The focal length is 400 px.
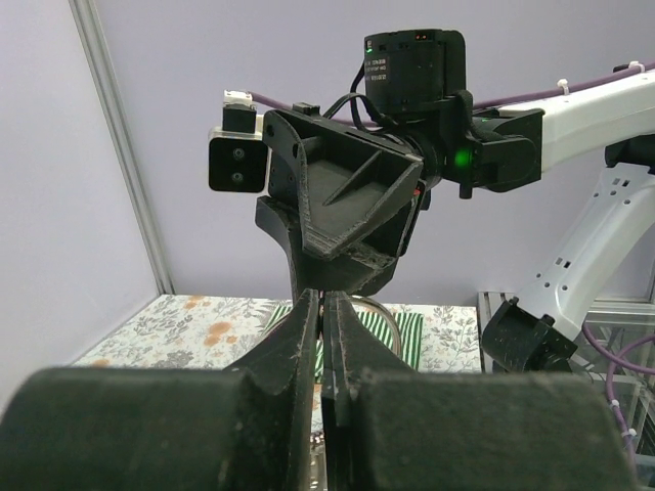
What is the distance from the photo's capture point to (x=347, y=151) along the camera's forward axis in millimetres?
218

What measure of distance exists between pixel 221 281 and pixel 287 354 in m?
0.895

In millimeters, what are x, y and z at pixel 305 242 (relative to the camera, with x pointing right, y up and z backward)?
(-10, 3, -157)

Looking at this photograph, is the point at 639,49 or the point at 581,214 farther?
the point at 639,49

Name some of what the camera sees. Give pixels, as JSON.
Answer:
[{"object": "green-striped mat", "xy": [404, 332]}]

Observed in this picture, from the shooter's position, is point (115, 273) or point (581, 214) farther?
point (115, 273)

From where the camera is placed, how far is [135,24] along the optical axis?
76.1 cm

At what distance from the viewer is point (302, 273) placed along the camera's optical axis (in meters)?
0.186

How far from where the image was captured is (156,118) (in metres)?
0.827

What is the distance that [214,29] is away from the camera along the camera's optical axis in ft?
2.386

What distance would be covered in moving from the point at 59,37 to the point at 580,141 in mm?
862

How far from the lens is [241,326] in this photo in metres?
0.771

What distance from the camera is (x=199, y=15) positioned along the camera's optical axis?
72.4 centimetres

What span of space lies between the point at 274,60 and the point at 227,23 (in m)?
0.109

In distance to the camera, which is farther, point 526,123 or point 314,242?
point 526,123

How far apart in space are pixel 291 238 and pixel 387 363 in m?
0.141

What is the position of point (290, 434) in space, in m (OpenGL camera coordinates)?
(-0.005, -0.024, -0.052)

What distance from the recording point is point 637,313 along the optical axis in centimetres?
66.3
